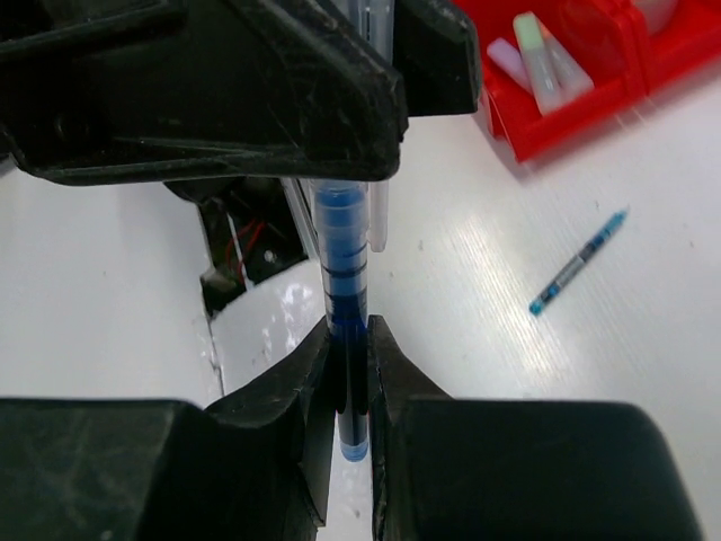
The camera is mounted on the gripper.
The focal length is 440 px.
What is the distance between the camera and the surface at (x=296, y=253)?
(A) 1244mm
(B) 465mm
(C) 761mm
B
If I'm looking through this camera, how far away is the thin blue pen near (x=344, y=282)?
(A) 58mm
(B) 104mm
B
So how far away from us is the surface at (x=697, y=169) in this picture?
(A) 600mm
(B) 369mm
B
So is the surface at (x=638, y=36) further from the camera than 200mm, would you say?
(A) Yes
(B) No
A
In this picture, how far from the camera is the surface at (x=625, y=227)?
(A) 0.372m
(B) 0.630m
A
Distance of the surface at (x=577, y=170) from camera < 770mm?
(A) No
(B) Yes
B
